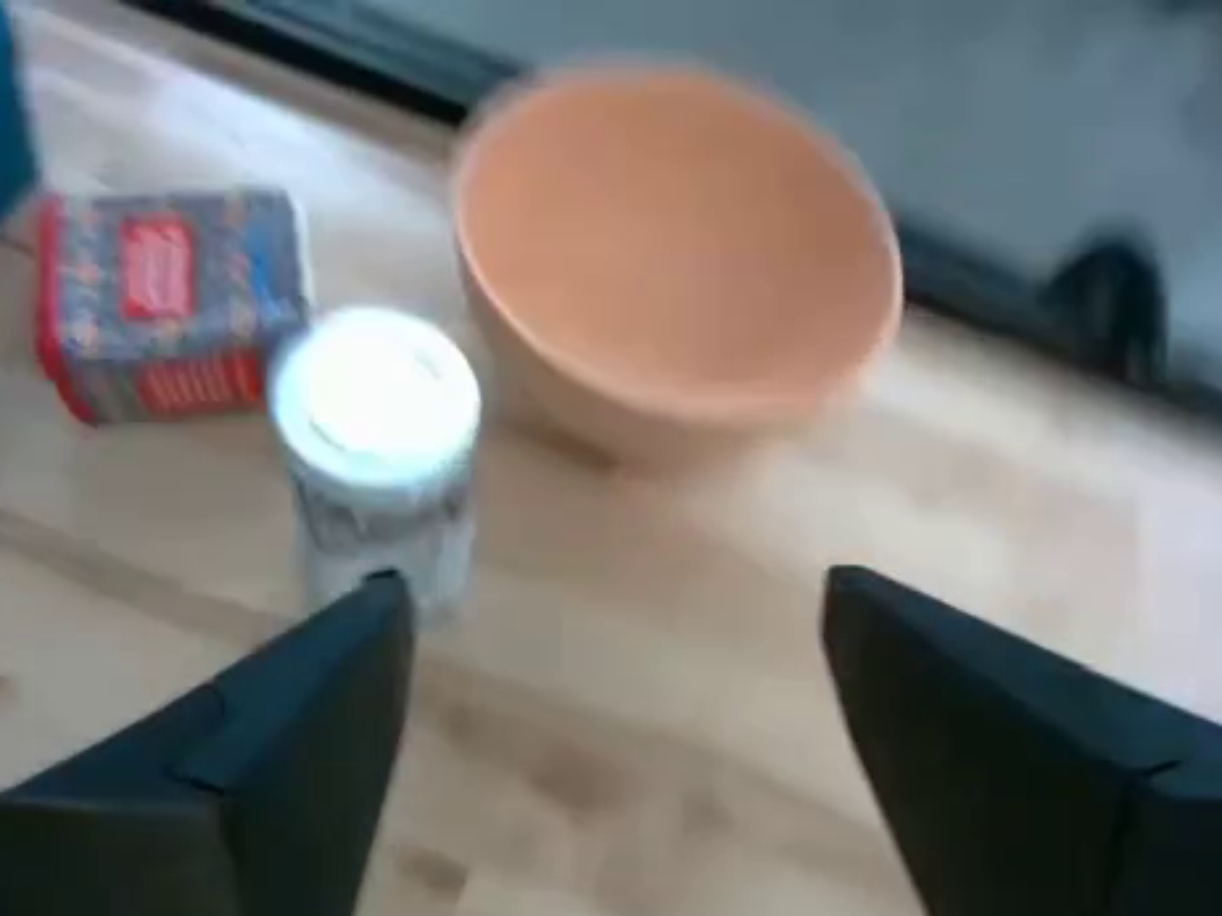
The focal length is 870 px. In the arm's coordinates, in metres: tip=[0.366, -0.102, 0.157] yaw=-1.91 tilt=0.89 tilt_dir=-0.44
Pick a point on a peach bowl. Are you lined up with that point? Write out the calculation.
Peach bowl: at (676, 238)
Where the gripper would land if lowered vertically: (523, 815)
Offset right in the picture ≈ 0.053 m
Offset up in the picture ≈ 0.207 m
Picture right, in the arm's axes = (cos(yaw), sin(yaw)) = (cos(-1.91), sin(-1.91)) = (-0.333, -0.943)
Picture up, in the arm's axes = (-sin(yaw), cos(yaw)) = (0.943, -0.333)
Move = offset right · picture right + offset up · picture up = 0.053 · (-0.333, -0.943) + 0.207 · (0.943, -0.333) = (0.178, -0.119) m
New position = tip + move = (0.366, -0.102) + (0.178, -0.119) = (0.544, -0.221) m
Length of the move = √(0.178² + (-0.119)²) = 0.214 m
Lined up (within 0.02 m)? 0.214 ≥ 0.02, so no
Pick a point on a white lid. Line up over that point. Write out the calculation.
White lid: at (370, 384)
Where the gripper would land if lowered vertically: (523, 815)
Offset right in the picture ≈ -0.045 m
Offset up in the picture ≈ 0.073 m
Picture right, in the arm's axes = (cos(yaw), sin(yaw)) = (cos(-1.91), sin(-1.91)) = (-0.333, -0.943)
Picture up, in the arm's axes = (-sin(yaw), cos(yaw)) = (0.943, -0.333)
Move = offset right · picture right + offset up · picture up = -0.045 · (-0.333, -0.943) + 0.073 · (0.943, -0.333) = (0.084, 0.018) m
New position = tip + move = (0.366, -0.102) + (0.084, 0.018) = (0.450, -0.084) m
Length of the move = √(0.084² + 0.018²) = 0.086 m
Lined up before the move (within 0.02 m)? 0.086 ≥ 0.02, so no
